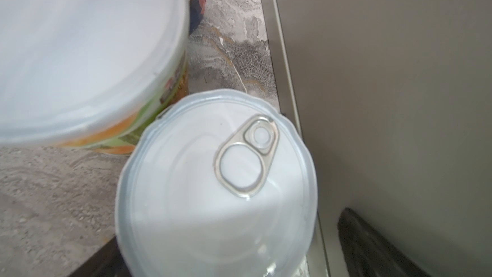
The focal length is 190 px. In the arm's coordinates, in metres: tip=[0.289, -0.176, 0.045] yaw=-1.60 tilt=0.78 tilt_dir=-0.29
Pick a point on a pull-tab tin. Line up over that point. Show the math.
Pull-tab tin: at (257, 135)
Spot straight below the gripper: (243, 223)
Offset right in the image ≈ -0.001 m
Offset up in the image ≈ 0.036 m
Image right, in the arm's axes = (cos(yaw), sin(yaw)) = (cos(-1.60), sin(-1.60)) = (-0.029, -1.000)
Image up, in the arm's axes = (-sin(yaw), cos(yaw)) = (1.000, -0.029)
Move = offset right · image right + offset up · image up = -0.001 · (-0.029, -1.000) + 0.036 · (1.000, -0.029) = (0.036, 0.000) m
New position = tip + move = (0.289, -0.176) + (0.036, 0.000) = (0.325, -0.176) m
Distance to move = √(0.036² + 0.000²) = 0.036 m
Lined up before moving (within 0.02 m)? 0.036 ≥ 0.02, so no
